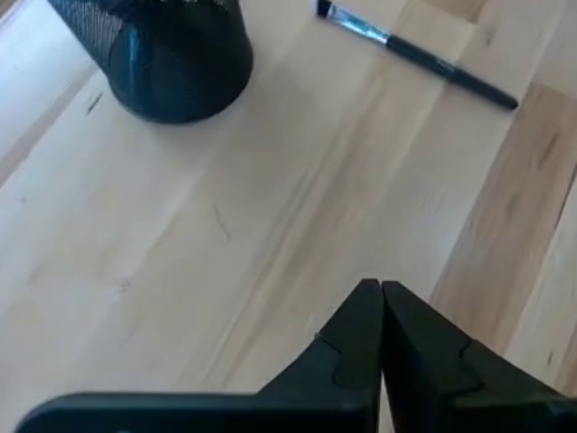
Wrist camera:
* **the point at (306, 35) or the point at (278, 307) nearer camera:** the point at (278, 307)
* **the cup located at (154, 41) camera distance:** 206 mm
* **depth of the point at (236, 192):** 241 mm
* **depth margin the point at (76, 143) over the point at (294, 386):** 199 mm
